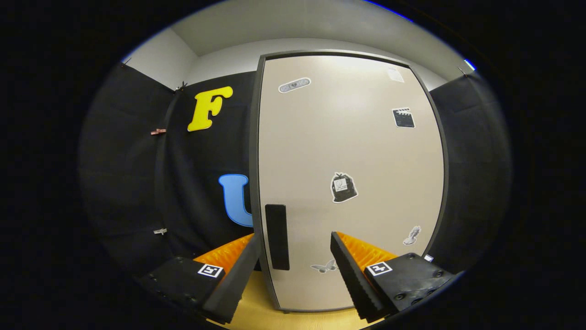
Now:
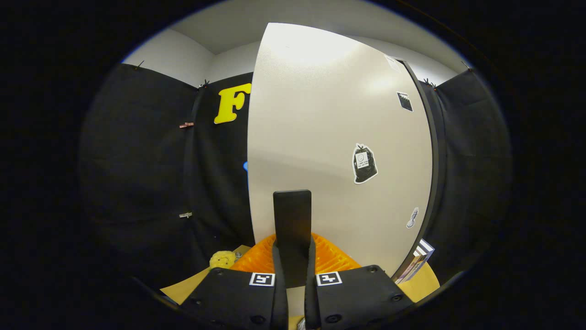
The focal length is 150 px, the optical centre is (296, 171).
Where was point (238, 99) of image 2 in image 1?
[215, 104]
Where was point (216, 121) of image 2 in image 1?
[189, 128]
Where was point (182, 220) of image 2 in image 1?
[157, 237]
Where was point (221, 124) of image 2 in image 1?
[195, 132]
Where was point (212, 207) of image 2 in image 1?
[187, 224]
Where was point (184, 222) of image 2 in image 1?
[160, 240]
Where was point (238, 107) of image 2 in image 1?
[214, 113]
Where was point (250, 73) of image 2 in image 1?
[229, 76]
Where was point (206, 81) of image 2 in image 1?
[183, 84]
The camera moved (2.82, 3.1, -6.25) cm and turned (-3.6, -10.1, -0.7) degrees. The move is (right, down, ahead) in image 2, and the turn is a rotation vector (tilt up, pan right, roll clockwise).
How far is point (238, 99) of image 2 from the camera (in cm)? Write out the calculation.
Same point in image 1: (215, 104)
Lens distortion: too large to triangulate
Depth by eye ≈ 77.6 cm
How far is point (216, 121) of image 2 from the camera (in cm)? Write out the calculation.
Same point in image 1: (189, 128)
Lens distortion: too large to triangulate
Depth by eye ≈ 80.9 cm
